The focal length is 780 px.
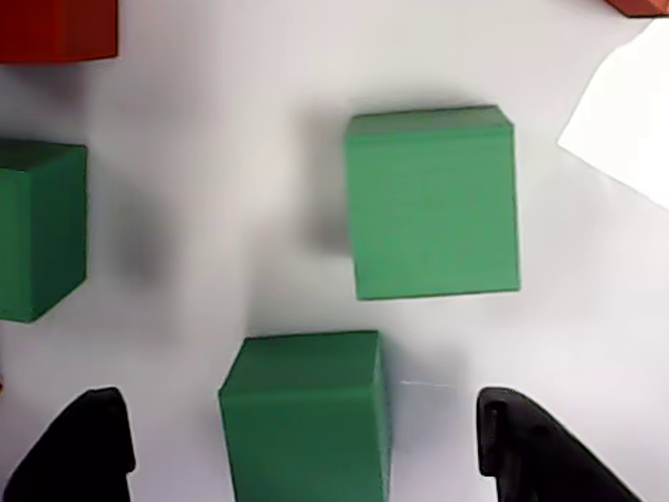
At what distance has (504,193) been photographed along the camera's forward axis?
0.322 feet

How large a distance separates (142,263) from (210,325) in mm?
15

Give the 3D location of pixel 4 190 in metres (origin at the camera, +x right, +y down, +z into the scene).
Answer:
(-0.047, -0.009, 0.101)

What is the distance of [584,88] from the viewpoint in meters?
0.12

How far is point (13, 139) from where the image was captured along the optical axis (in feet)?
0.40

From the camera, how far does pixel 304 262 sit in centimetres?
12.3

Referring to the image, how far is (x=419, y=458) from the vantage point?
0.13 meters

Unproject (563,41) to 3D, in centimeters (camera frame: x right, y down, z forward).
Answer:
(3.6, -3.3, 11.4)

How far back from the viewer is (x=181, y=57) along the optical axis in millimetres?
118

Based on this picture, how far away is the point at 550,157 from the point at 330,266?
3.9cm

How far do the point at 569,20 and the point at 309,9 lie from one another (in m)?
0.04

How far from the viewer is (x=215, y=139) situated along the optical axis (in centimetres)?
12.0

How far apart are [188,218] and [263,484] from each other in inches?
1.73

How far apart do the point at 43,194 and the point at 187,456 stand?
0.05 m

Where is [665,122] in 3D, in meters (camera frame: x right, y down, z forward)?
(0.053, -0.021, 0.115)

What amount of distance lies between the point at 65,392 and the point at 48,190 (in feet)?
0.14

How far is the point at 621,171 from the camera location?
11.7 centimetres

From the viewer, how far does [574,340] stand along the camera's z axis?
0.12 m
